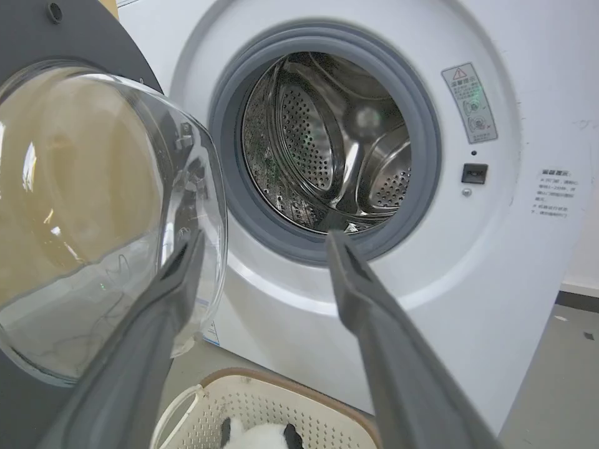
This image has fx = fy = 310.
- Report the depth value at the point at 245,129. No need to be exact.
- around 53 cm
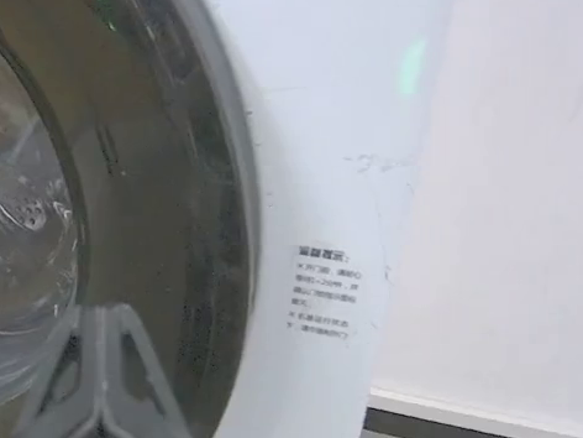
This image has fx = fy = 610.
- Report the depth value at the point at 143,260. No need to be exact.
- around 28 cm
